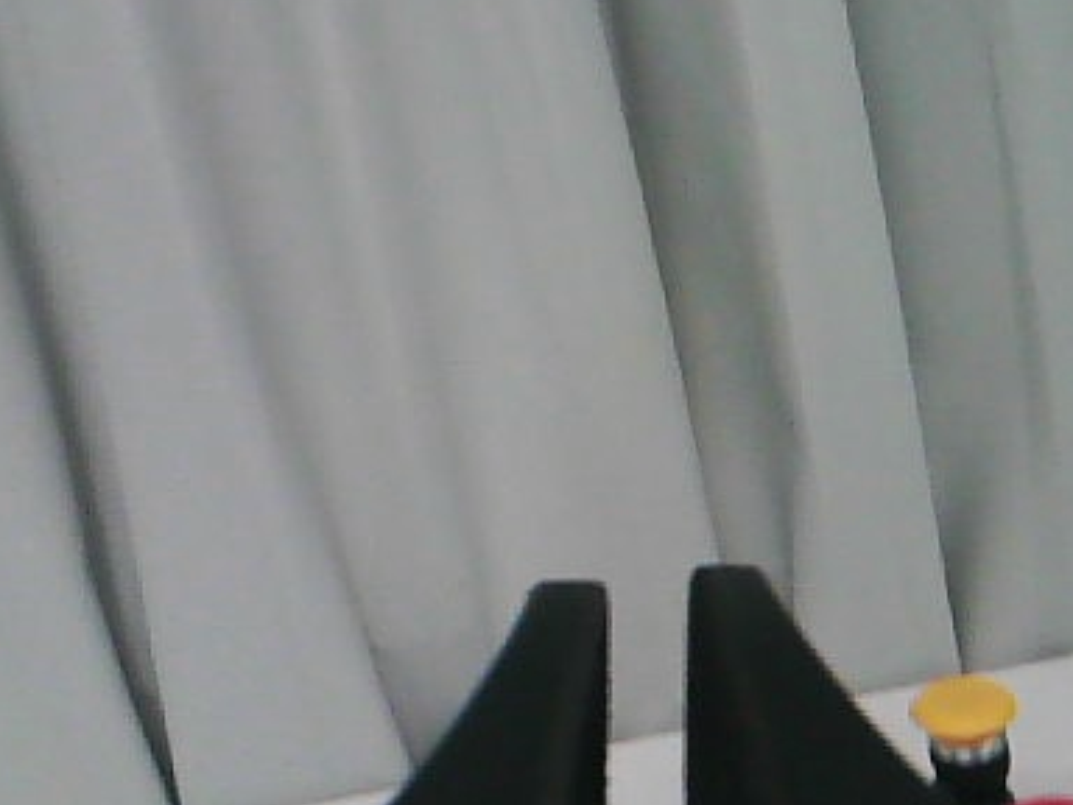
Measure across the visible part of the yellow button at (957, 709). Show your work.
Real size ≈ 3.6 cm
Opposite edges: (912, 709), (1015, 709)
Apparent size = 1015 − 912 = 103 px
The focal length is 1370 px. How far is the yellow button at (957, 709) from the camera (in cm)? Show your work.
Distance = focal length × real size ÷ apparent size = 1370 × 3.6 ÷ 103 = 47.9 cm
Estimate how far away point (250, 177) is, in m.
0.611
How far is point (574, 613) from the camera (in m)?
0.110
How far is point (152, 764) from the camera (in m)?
0.661
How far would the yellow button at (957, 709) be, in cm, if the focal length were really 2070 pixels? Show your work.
Distance = focal length × real size ÷ apparent size = 2070 × 3.6 ÷ 103 = 72.3 cm
